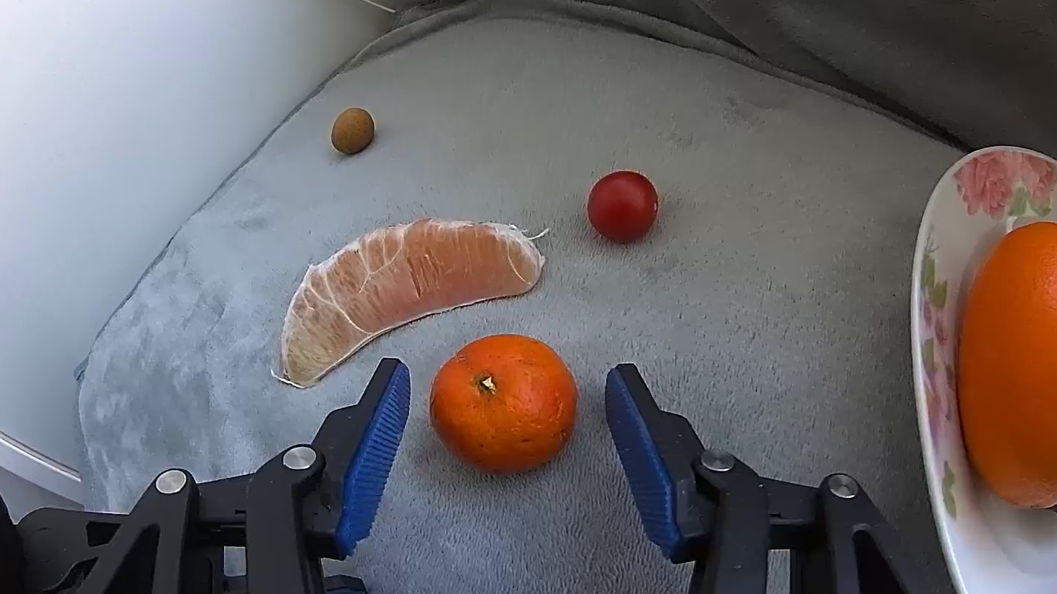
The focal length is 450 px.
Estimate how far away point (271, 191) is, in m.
0.262
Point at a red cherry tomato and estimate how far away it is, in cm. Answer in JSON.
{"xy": [624, 202], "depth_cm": 14.9}
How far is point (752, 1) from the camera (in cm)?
17.3
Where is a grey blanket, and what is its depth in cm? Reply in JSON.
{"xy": [759, 308], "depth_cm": 12.7}
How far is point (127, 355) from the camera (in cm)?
21.6
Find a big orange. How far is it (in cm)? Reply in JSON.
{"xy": [506, 394], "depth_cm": 10.8}
